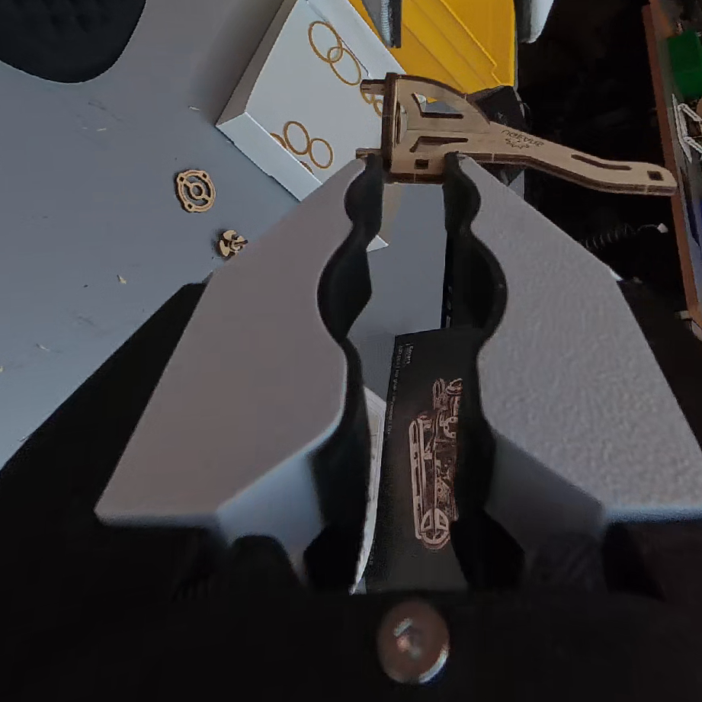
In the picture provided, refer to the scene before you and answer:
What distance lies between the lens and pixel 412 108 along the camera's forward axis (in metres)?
0.14

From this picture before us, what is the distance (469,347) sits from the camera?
19.68 inches

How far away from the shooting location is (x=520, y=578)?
1.379 ft

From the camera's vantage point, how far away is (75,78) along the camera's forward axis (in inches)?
13.68

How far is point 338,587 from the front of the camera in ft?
1.53

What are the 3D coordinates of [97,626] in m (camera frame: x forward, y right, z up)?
(0.065, -0.022, -0.023)

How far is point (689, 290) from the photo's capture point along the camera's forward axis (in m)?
1.65

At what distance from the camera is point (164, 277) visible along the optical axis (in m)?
0.39

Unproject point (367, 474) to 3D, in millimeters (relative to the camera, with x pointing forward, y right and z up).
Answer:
(492, 17, -82)

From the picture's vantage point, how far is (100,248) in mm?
364

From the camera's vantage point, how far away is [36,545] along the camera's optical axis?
0.07 meters

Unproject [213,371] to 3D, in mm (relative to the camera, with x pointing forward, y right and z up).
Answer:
(85, -17, -1)
